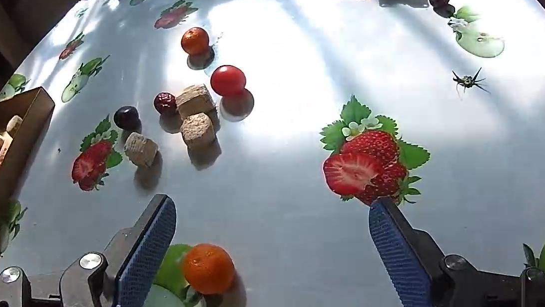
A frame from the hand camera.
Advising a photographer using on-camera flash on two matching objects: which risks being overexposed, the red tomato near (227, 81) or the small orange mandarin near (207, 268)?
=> The small orange mandarin.
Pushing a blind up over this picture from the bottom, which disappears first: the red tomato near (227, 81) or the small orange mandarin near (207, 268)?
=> The small orange mandarin.
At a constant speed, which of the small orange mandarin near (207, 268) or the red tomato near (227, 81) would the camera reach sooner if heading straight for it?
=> The small orange mandarin.
